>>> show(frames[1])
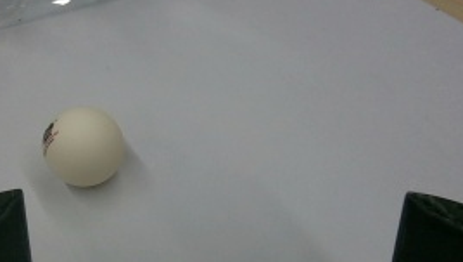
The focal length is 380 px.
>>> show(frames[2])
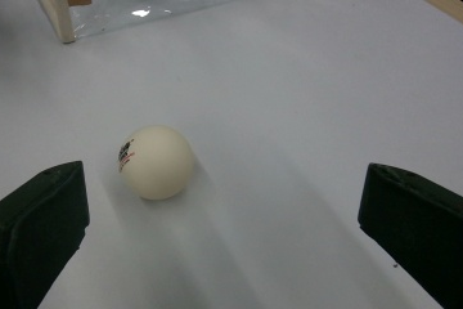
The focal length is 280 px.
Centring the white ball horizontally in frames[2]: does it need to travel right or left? right
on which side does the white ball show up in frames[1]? left
